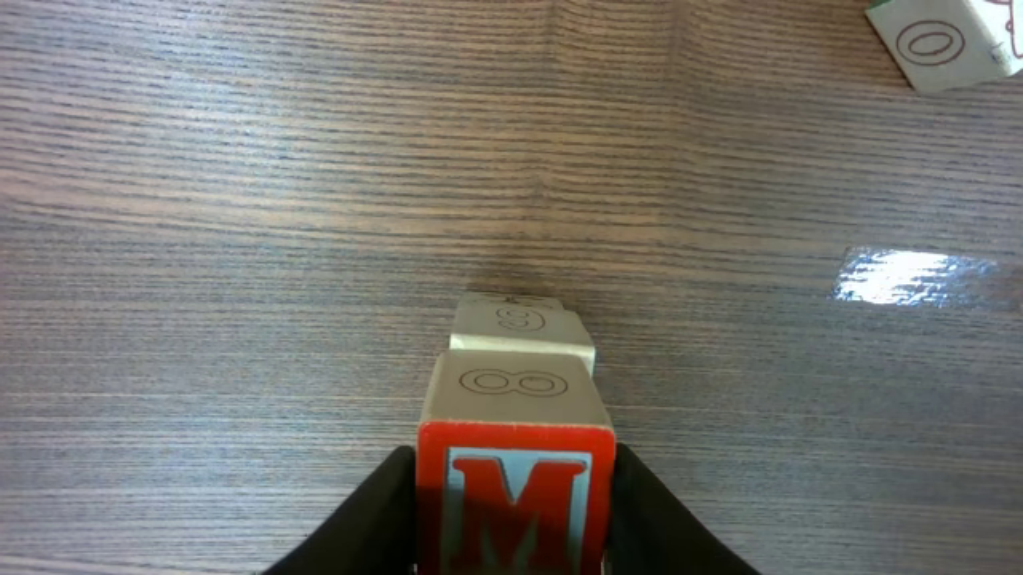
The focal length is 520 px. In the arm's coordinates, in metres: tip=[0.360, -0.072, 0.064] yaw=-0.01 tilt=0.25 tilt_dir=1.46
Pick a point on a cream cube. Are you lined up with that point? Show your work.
Cream cube: pixel (518, 320)
Going straight down, the gripper lands at: (507, 472)
Error right in the image ≈ 0.004 m
Error up in the image ≈ 0.019 m
Image right, in the arm's axes = (cos(yaw), sin(yaw)) = (cos(-0.01), sin(-0.01)) = (1.000, -0.010)
Image up, in the arm's axes = (-sin(yaw), cos(yaw)) = (0.010, 1.000)
Move = error right × image right + error up × image up = 0.004 × (1.000, -0.010) + 0.019 × (0.010, 1.000) = (0.004, 0.019) m
New position = tip + move = (0.360, -0.072) + (0.004, 0.019) = (0.364, -0.053) m
Length of the move = √(0.004² + 0.019²) = 0.019 m
Lined up (within 0.02 m)? 0.019 < 0.02, so yes
